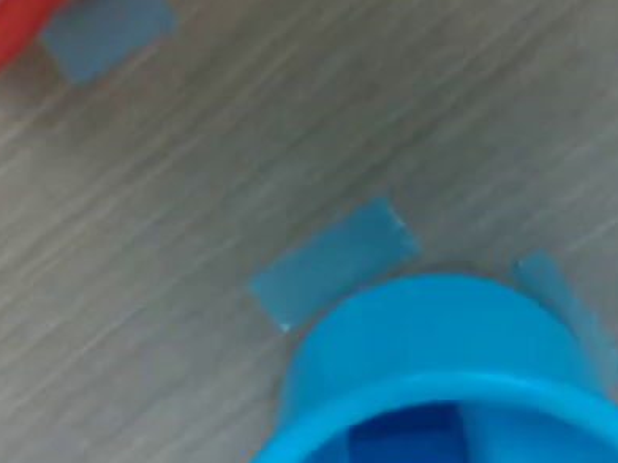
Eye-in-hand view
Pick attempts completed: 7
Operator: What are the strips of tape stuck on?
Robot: The wood-grain surface
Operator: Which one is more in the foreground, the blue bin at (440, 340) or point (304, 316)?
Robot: the blue bin at (440, 340)
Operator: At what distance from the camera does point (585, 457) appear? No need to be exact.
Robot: 0.25 m
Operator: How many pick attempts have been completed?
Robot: 7 attempts
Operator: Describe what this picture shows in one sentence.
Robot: A close view of a grayish wood-grain surface with a round blue container at the bottom, pieces of blue tape, and part of a red object in the top left corner.
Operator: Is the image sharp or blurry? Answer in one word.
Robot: Blurry
